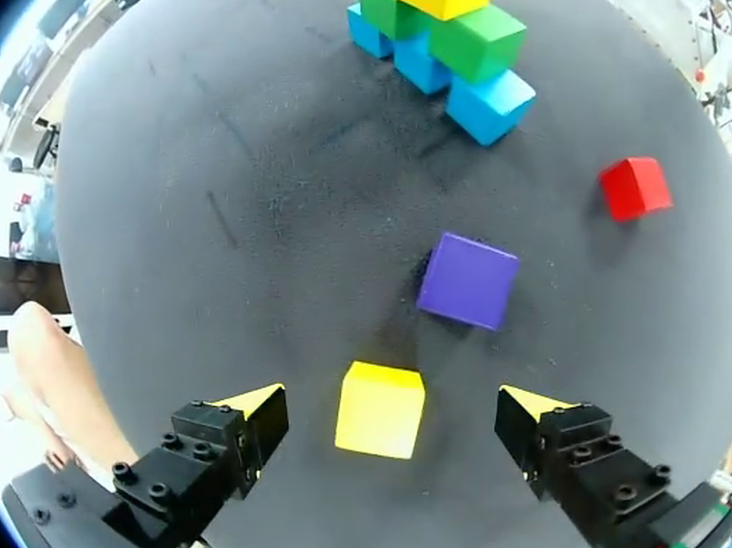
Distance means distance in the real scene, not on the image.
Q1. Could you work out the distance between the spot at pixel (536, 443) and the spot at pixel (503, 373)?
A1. Approximately 2.6 inches.

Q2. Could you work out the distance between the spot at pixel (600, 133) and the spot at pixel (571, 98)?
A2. Approximately 1.2 inches.

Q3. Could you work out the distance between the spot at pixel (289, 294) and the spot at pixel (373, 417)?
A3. Approximately 2.8 inches.

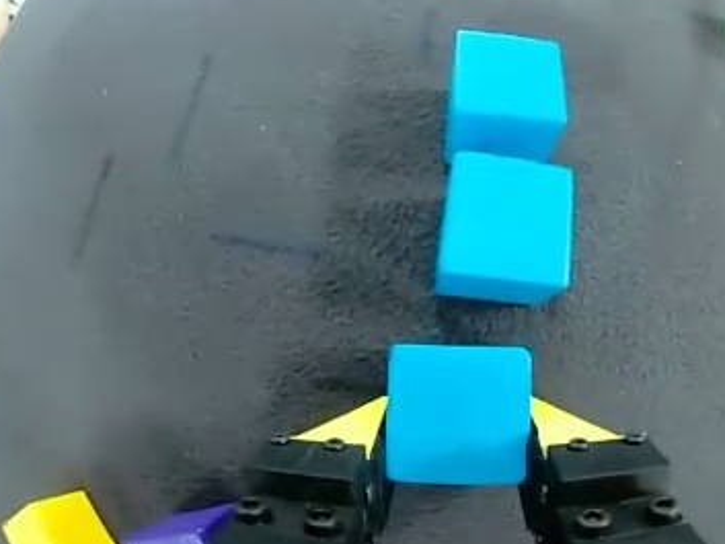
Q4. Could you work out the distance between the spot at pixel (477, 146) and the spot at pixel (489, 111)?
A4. Approximately 0.6 inches.

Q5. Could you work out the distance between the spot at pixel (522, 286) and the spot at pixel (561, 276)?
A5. Approximately 0.4 inches.

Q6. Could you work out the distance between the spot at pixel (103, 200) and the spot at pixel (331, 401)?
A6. Approximately 4.4 inches.

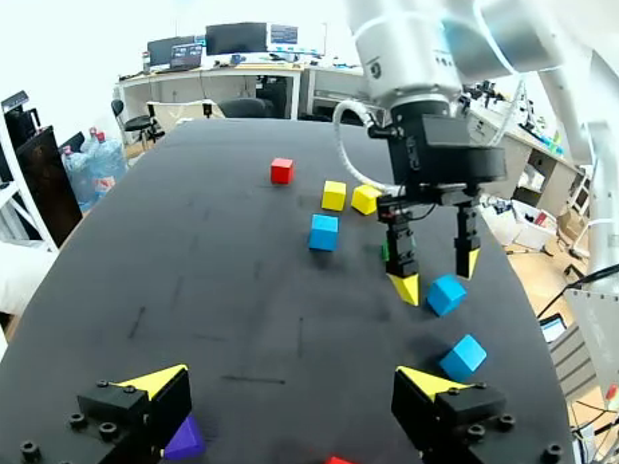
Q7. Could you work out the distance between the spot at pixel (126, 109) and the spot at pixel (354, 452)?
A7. Approximately 124.8 inches.

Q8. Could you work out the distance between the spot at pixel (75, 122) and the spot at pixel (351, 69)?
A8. Approximately 94.3 inches.

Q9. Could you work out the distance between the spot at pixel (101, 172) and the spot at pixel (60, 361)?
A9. Approximately 73.4 inches.

